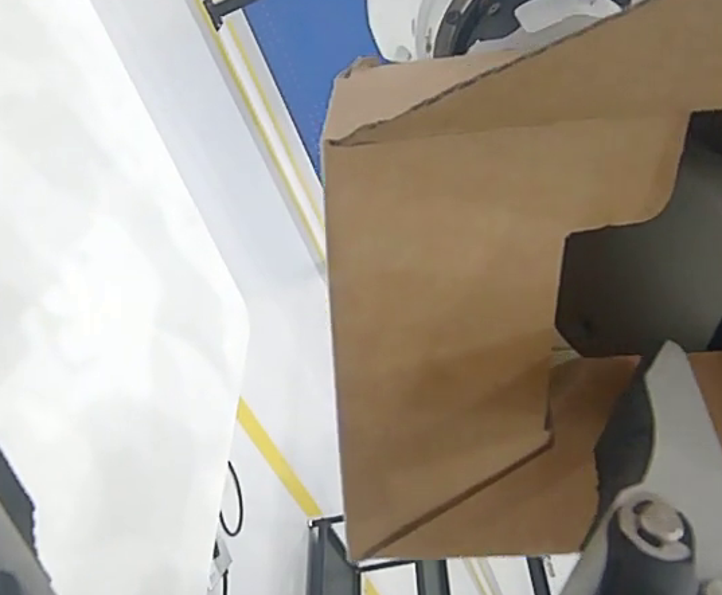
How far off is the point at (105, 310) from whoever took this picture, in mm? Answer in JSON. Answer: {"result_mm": 431}
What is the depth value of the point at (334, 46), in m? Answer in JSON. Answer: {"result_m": 2.939}
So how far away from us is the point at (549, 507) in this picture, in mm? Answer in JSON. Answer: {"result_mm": 118}
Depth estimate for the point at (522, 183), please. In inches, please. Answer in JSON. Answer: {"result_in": 3.6}
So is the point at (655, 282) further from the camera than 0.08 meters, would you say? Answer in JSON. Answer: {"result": true}
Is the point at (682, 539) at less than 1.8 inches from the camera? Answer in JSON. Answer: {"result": false}
